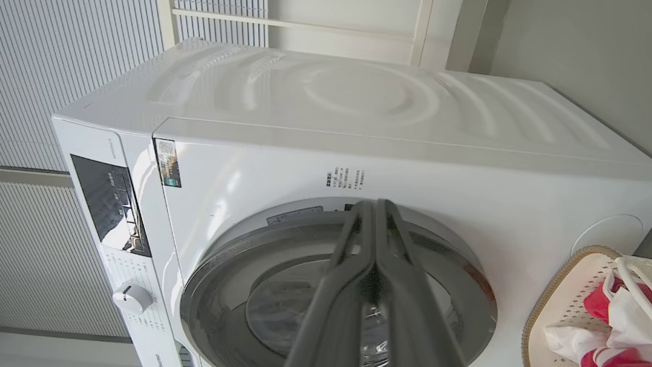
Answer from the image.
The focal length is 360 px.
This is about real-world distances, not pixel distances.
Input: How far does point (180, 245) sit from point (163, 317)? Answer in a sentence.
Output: Point (163, 317) and point (180, 245) are 0.163 metres apart.
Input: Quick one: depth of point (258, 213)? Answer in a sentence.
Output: Relative to the camera, point (258, 213) sits at a depth of 0.467 metres.
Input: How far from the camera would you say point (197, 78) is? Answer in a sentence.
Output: Point (197, 78) sits 0.547 metres from the camera.
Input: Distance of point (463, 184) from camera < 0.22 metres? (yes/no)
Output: No.
